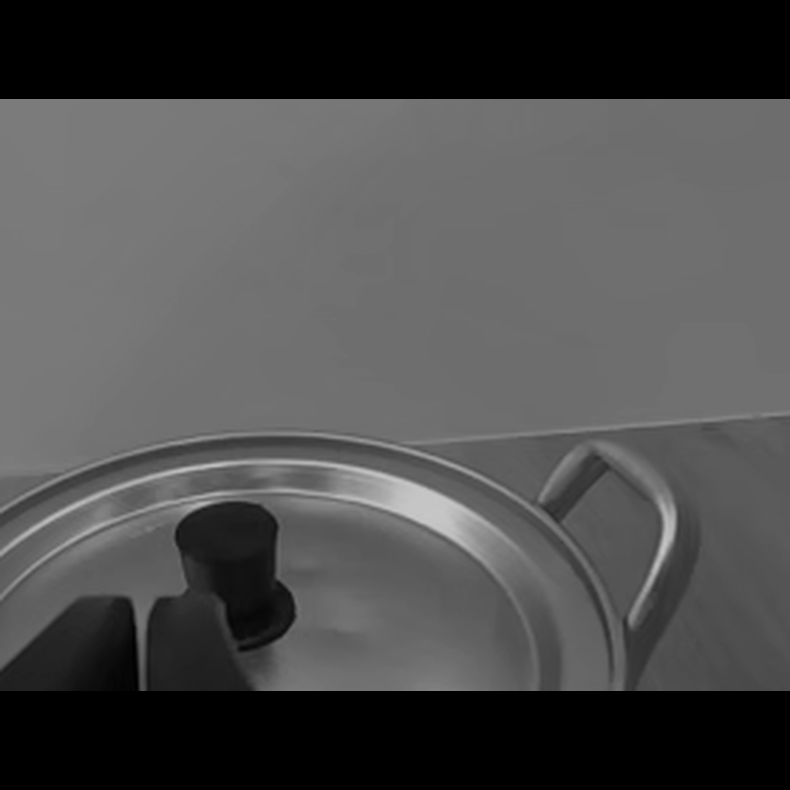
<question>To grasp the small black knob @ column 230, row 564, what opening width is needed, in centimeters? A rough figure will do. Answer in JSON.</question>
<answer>{"answer_cm": 2}</answer>
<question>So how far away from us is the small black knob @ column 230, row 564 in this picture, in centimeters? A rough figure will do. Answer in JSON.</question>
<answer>{"answer_cm": 24}</answer>
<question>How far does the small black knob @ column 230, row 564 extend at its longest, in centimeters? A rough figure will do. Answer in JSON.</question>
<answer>{"answer_cm": 3}</answer>
